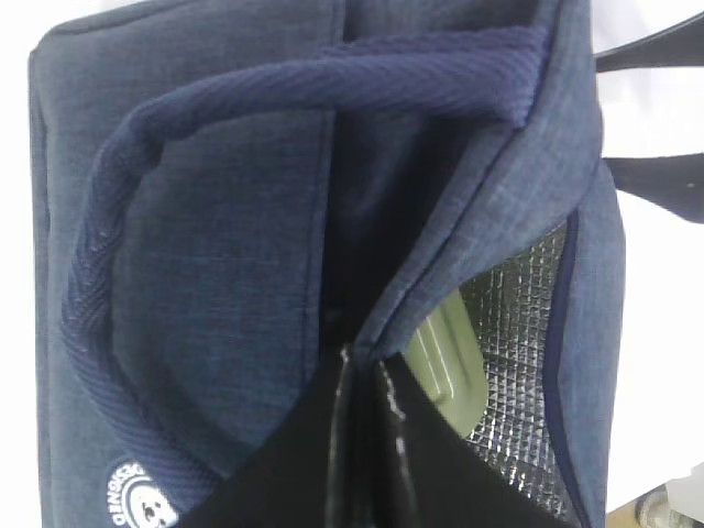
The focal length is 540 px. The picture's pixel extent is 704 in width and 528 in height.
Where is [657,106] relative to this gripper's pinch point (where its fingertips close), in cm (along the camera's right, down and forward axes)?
(16.5, -10.8, 17.9)

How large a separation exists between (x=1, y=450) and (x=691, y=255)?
1.183 ft

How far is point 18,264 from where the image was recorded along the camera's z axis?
19.1 cm

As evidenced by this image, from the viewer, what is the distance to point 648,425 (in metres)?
0.346

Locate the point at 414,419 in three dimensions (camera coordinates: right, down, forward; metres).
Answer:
(0.011, 0.030, 0.093)

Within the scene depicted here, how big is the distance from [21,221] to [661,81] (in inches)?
12.36

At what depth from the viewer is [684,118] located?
303 millimetres

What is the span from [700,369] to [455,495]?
0.348m

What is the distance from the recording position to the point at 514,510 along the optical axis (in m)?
0.068

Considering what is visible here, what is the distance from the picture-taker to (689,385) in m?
0.348

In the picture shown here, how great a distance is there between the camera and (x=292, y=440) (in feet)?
0.285

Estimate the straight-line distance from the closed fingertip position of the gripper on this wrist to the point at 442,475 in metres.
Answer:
0.045

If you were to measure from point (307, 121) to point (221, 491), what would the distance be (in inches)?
2.93

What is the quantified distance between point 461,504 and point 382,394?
1.23 inches

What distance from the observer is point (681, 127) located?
0.304 meters

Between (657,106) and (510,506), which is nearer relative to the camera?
(510,506)

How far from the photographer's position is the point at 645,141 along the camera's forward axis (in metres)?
0.301

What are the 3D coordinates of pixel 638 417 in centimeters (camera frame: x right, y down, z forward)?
(18.0, 10.8, 34.3)

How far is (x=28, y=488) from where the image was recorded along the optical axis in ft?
0.677

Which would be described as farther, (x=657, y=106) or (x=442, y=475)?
(x=657, y=106)

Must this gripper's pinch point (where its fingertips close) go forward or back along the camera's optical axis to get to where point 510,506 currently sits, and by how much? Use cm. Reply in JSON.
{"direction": "back", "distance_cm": 5.2}

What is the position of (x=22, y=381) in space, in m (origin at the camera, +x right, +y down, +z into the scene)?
(-0.120, 0.049, 0.199)

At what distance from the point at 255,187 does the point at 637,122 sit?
256 millimetres
